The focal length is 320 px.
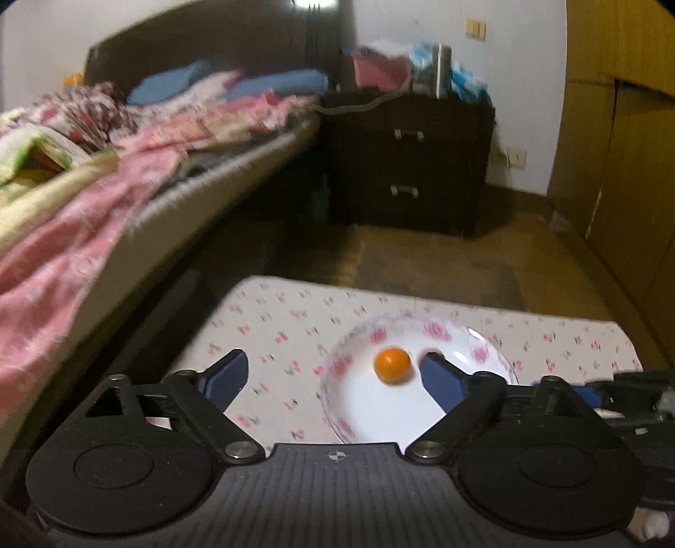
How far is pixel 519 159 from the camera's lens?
1.194m

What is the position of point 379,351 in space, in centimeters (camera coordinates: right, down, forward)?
(4.5, 7.1, 32.0)

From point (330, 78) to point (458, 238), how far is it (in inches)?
29.64

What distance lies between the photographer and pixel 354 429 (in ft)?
0.807

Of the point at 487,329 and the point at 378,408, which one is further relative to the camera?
the point at 487,329

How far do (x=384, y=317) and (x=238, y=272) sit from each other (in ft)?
0.929

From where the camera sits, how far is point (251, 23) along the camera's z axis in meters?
0.954

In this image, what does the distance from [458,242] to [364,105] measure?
1.907 feet

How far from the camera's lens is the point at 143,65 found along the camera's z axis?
42.34 inches

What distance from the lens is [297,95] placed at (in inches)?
35.95

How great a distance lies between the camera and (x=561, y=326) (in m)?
0.341

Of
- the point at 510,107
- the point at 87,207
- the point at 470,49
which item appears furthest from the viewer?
the point at 510,107

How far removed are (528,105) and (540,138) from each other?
16.1 cm

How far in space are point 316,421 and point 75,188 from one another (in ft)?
1.151

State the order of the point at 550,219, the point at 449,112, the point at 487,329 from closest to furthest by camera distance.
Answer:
the point at 487,329, the point at 449,112, the point at 550,219

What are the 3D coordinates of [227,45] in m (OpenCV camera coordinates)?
(-0.472, -1.037, 1.016)

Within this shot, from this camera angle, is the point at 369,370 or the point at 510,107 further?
the point at 510,107

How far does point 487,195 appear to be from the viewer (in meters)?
1.319

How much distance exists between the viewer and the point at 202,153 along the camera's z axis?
0.437 m

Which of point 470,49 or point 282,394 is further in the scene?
point 470,49

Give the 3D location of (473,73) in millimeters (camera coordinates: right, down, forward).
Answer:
(584, -892, 1021)

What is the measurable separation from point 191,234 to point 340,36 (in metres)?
1.212

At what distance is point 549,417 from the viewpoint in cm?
6.1
